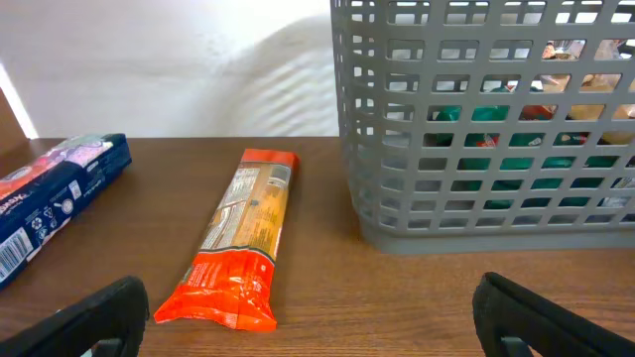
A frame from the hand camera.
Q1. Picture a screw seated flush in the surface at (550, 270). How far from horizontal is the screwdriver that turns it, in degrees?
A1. 90

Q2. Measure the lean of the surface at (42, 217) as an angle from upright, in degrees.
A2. 4

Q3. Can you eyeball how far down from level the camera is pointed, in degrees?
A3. 30

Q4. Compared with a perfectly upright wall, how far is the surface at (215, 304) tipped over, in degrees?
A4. 18

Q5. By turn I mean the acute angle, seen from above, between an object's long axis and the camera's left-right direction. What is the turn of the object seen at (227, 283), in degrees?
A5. 86

